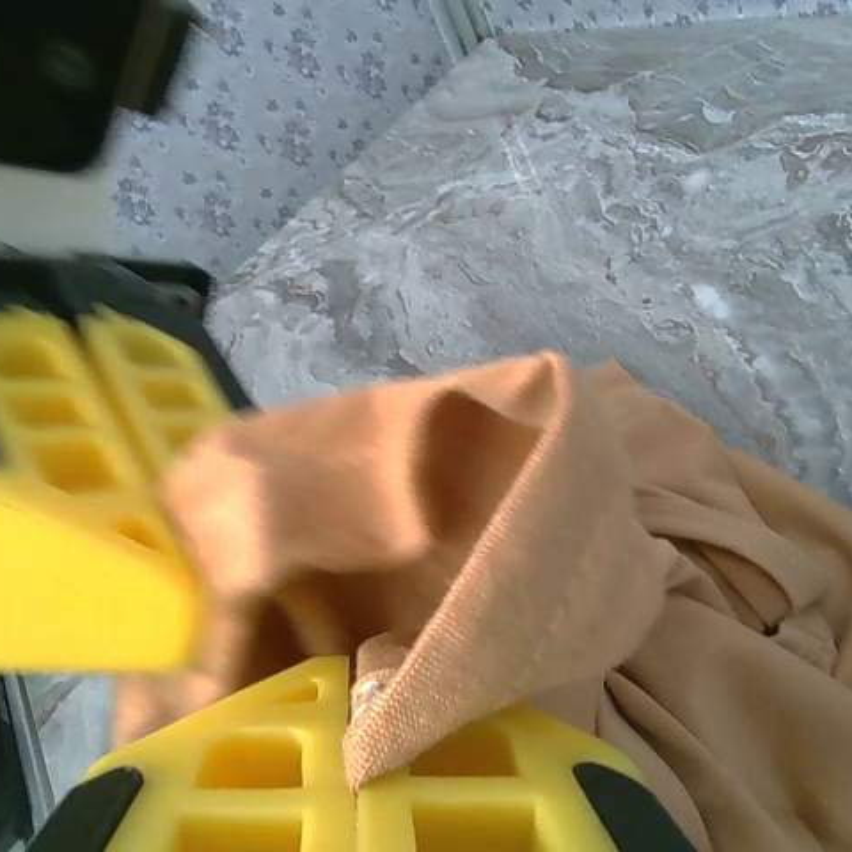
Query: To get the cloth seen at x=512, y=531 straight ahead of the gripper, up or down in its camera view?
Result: Up.
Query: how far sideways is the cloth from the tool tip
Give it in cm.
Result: 1.5 cm right.
